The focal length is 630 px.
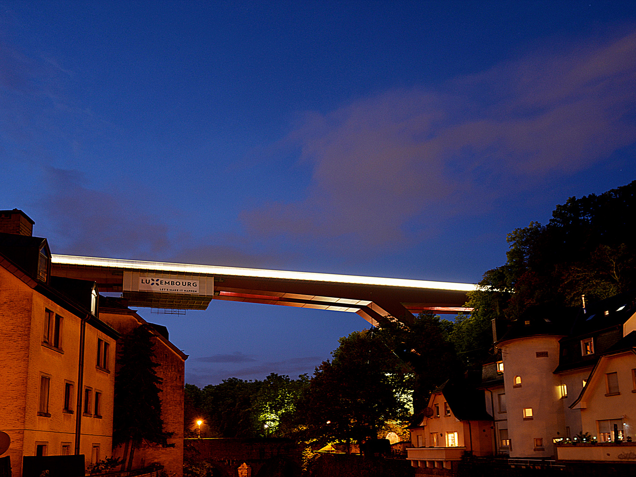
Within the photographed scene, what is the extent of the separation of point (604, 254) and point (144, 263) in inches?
1610

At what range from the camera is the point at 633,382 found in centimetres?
2770

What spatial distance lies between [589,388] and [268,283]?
3969cm

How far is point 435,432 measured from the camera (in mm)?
45693

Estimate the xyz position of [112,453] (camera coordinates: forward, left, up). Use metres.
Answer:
(33.01, 10.72, -11.21)

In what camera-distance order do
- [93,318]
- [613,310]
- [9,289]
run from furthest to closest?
1. [613,310]
2. [93,318]
3. [9,289]

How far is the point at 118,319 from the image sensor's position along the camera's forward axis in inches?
1440

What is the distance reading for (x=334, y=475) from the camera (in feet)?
170

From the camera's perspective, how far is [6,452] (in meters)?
20.2

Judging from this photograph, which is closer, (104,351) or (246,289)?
(104,351)

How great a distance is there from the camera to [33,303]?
21750 millimetres

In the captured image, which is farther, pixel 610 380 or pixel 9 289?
pixel 610 380

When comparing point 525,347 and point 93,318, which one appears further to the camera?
point 525,347

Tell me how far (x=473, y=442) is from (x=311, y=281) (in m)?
28.7

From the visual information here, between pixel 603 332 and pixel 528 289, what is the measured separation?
16.5 metres

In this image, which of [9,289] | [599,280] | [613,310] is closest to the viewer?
[9,289]

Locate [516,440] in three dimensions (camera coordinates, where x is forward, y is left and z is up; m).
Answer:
(35.53, -11.11, -11.26)

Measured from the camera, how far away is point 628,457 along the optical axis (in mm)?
25318

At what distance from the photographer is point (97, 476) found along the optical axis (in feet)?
76.3

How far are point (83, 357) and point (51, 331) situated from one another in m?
3.93

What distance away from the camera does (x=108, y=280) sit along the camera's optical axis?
61587 millimetres

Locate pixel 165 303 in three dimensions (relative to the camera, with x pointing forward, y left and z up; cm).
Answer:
(6319, 1523, -650)

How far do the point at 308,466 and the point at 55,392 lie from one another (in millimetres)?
39080
